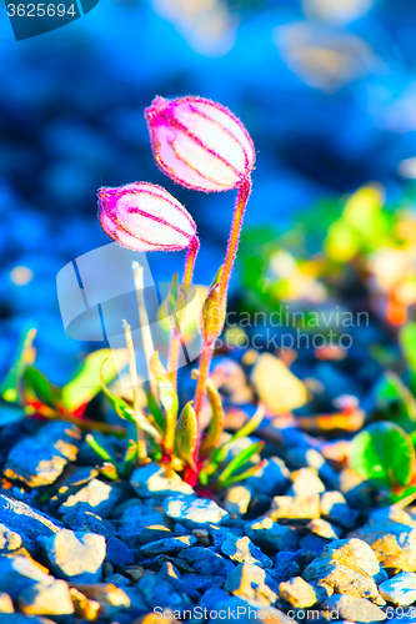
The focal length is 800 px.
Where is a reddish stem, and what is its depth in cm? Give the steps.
Location: (224, 293)
Edge pixels: (194, 458), (249, 176)
Apparent span = √((249 − 194)² + (458 − 176)²) = 287 px
True span ≈ 4.3 cm
Depth = focal length × true span / apparent span = 800 × 4.3 / 287 = 12.0 cm
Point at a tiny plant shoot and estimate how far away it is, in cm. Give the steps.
Location: (170, 229)
Edge pixels: (185, 97), (185, 479)
Apparent span = 479 − 97 = 382 px
True span ≈ 5.7 cm
Depth = focal length × true span / apparent span = 800 × 5.7 / 382 = 11.9 cm
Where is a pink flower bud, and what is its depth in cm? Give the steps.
Location: (200, 142)
Edge pixels: (146, 109), (247, 175)
Apparent span = √((247 − 146)² + (175 − 109)²) = 121 px
True span ≈ 1.7 cm
Depth = focal length × true span / apparent span = 800 × 1.7 / 121 = 11.2 cm
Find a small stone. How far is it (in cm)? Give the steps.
Location: (347, 568)
Edge pixels: (310, 563), (384, 575)
Apparent span = √((384 − 310)² + (575 − 563)²) = 75 px
True span ≈ 1.1 cm
Depth = focal length × true span / apparent span = 800 × 1.1 / 75 = 11.7 cm
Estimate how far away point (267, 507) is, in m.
0.139
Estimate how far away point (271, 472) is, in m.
0.143
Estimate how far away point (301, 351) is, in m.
0.191
